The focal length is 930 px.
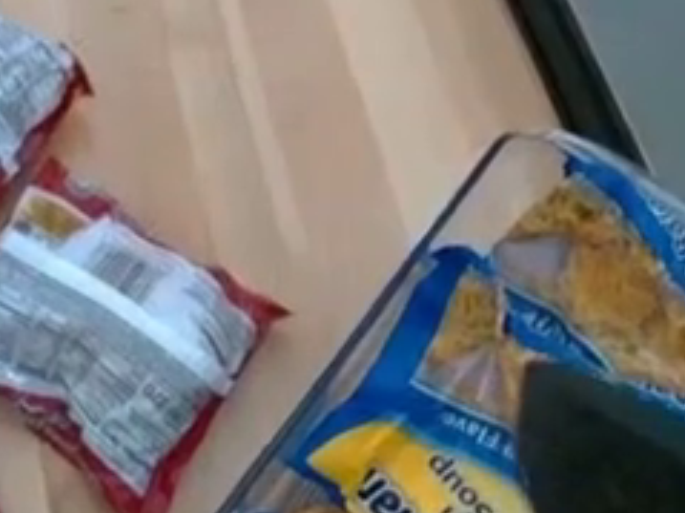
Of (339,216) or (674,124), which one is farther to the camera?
(674,124)

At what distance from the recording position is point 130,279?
1.256ft

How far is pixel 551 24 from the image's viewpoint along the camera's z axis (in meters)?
0.523

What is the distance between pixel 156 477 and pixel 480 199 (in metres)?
0.167

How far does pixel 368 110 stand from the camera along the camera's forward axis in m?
0.495

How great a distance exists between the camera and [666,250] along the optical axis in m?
0.367

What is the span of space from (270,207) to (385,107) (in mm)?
87

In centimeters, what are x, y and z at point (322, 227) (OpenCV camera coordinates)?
(-1.1, -1.4, 45.9)

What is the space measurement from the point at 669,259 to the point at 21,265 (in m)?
0.246

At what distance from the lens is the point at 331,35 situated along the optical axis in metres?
0.512

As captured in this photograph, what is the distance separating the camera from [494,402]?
0.349 metres

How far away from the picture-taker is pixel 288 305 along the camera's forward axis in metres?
0.437

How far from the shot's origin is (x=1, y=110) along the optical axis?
40.8cm

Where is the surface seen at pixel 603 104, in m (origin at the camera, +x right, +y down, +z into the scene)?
(0.126, -0.076, 0.504)

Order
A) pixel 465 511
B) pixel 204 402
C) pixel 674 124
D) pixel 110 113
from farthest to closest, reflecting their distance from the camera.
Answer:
1. pixel 674 124
2. pixel 110 113
3. pixel 204 402
4. pixel 465 511

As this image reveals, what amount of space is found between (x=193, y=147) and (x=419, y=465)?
202 millimetres

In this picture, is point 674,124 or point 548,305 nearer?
point 548,305
